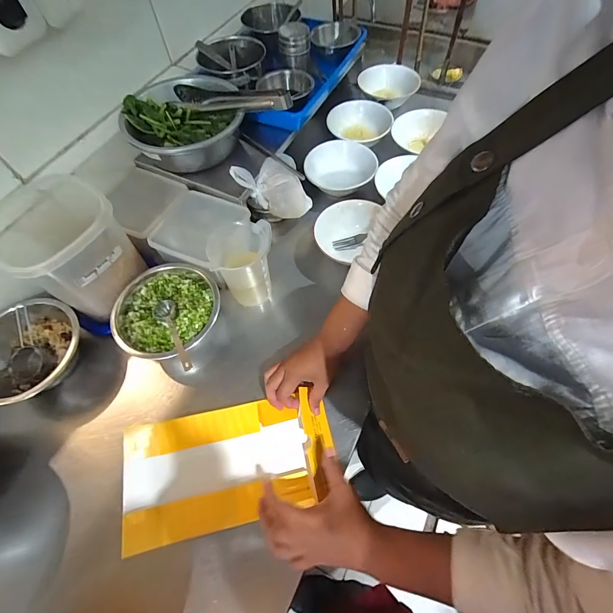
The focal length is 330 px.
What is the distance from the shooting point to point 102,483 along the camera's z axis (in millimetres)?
485

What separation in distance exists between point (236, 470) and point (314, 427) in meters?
0.126

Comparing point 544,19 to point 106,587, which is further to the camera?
point 106,587

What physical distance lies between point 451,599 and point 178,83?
0.879 meters

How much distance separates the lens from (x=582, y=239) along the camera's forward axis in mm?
163

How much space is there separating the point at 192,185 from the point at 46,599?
25.74 inches

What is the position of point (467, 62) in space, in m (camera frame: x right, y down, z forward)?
(0.519, -0.783, 1.057)

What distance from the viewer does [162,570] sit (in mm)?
451

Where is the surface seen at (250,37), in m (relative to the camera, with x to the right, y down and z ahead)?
(-0.121, -0.584, 0.714)

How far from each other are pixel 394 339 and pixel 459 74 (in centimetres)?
116.3

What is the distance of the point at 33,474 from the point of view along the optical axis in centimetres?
54.3

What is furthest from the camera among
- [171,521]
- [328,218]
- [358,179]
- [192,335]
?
[358,179]

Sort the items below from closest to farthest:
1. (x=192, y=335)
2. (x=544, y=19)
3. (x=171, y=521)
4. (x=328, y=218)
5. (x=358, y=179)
(x=544, y=19) → (x=171, y=521) → (x=192, y=335) → (x=328, y=218) → (x=358, y=179)

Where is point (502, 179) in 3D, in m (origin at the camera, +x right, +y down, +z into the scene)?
(0.120, -0.078, 0.202)

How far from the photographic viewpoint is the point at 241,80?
0.658m

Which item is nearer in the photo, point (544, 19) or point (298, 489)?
point (544, 19)

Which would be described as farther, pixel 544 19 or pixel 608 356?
pixel 544 19

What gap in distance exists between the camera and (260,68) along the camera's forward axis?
669mm

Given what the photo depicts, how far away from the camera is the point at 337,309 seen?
0.479 meters

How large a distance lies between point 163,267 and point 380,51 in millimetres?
1076

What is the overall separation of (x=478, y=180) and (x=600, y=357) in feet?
0.404

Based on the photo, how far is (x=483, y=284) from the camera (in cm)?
20.3

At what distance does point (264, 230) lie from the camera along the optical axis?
53.1cm
